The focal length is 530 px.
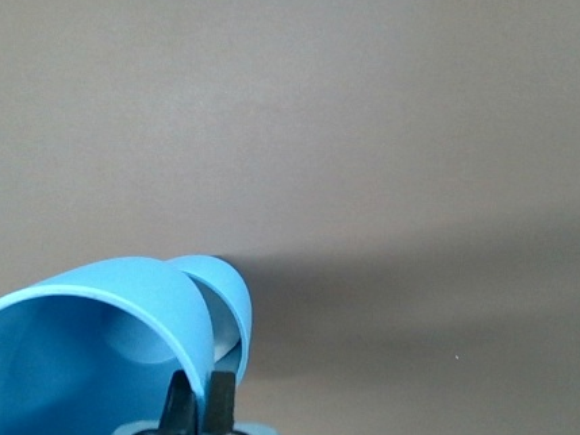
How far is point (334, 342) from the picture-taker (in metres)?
0.358

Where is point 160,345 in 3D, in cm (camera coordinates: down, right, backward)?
(6.1, -6.2, -24.5)

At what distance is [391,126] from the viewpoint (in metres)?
0.345

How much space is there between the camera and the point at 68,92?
348 millimetres

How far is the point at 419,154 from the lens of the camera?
13.61 inches

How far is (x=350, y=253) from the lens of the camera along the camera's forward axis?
353 millimetres

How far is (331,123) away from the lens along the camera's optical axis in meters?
0.345

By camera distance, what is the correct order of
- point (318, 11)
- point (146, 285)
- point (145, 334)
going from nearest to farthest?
point (146, 285) < point (145, 334) < point (318, 11)

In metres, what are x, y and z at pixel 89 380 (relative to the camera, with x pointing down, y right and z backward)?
(0.070, -0.086, -0.218)

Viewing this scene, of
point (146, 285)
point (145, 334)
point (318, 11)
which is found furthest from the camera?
point (318, 11)

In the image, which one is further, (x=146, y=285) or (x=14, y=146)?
(x=14, y=146)

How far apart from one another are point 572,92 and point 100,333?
1.024 ft

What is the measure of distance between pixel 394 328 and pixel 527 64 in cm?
18.8

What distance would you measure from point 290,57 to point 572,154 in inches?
7.41

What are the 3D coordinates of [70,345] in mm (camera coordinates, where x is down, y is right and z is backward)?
(56, -95, -220)

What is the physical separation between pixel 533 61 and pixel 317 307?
8.17 inches

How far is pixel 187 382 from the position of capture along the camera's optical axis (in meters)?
0.147

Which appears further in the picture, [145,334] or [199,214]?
[199,214]

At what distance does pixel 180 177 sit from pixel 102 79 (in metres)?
0.087

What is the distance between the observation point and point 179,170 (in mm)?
351

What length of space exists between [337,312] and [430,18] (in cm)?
19.9

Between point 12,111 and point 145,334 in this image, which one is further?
point 12,111

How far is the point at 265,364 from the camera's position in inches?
14.22
